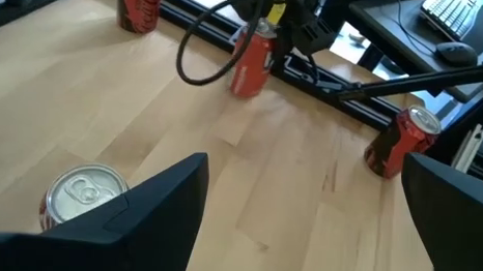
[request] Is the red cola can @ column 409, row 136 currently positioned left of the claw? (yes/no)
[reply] No
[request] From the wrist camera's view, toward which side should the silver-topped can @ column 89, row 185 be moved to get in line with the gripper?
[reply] Right
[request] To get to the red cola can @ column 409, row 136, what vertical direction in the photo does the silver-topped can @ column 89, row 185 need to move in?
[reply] Up
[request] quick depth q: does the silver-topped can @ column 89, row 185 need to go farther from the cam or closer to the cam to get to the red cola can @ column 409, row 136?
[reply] Farther
